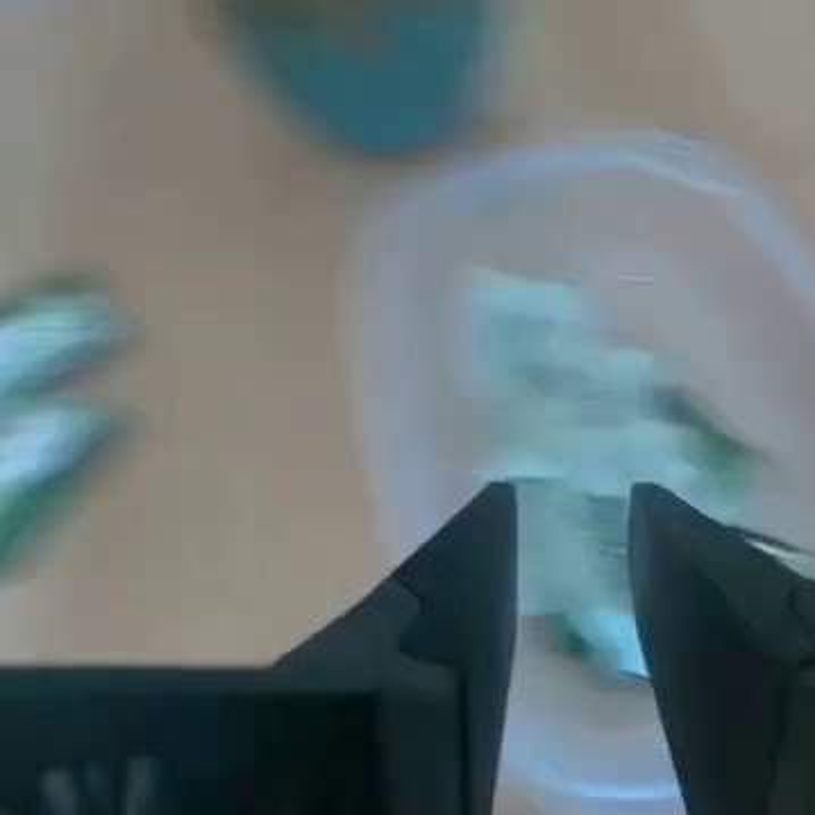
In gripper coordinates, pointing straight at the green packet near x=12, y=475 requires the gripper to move down.
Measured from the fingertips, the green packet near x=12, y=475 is 17 cm away.
